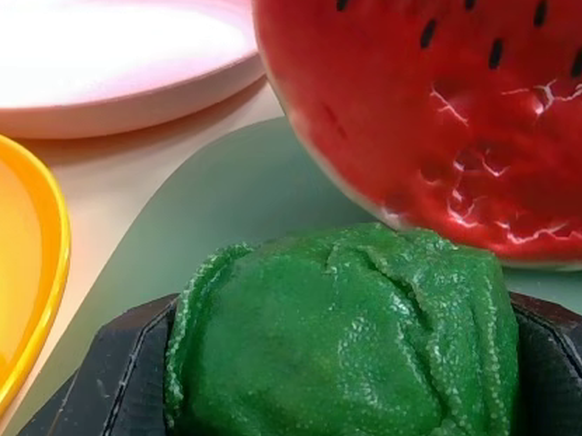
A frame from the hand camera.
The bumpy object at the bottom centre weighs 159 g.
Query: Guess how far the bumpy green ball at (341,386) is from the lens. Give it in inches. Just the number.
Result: 2.8
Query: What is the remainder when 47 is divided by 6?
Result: 5
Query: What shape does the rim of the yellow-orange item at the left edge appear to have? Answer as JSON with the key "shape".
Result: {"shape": "round"}
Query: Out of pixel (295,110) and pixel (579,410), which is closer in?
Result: pixel (579,410)
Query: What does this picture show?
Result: A bumpy green object sits between dark gripper fingers, with a watermelon slice, a pink dish and a yellow-orange dish around it.
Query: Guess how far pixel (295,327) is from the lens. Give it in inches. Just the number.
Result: 3.0
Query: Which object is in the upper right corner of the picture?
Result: It is a slice of watermelon, which looks like a toy.
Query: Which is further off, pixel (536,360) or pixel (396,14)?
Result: pixel (396,14)
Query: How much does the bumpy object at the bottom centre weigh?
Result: 159 g
